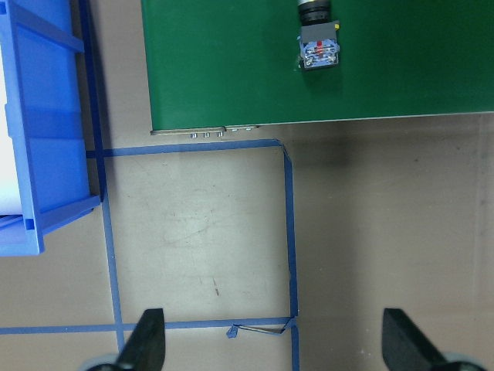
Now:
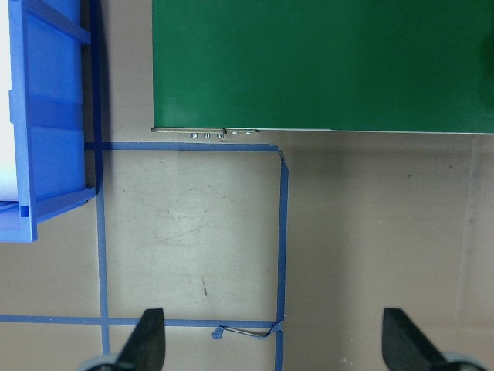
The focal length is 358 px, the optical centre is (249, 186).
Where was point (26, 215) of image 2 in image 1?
[31, 227]
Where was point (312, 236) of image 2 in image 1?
[321, 229]
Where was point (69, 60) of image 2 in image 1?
[63, 70]
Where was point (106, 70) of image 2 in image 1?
[101, 77]
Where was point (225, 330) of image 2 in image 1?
[239, 329]
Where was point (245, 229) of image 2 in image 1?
[253, 226]
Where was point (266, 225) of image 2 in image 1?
[273, 221]
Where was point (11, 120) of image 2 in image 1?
[9, 134]
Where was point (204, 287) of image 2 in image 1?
[216, 287]
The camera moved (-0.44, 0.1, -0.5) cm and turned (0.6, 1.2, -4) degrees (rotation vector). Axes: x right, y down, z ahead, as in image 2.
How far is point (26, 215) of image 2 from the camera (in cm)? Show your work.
In image 1: (31, 227)
Lens distortion: small
Corrected for the turn = (31, 227) rotated by (-0.6, -1.2, 4) degrees = (18, 216)
Shift in x = 18 - 26 = -8 px, too small to triangulate
Estimated depth ≈ 32.9 cm
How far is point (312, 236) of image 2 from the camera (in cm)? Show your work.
In image 1: (321, 229)
Lens distortion: small
Corrected for the turn = (321, 229) rotated by (-0.6, -1.2, 4) degrees = (310, 237)
Shift in x = 310 - 312 = -2 px, too small to triangulate
Estimated depth ≈ 47.0 cm
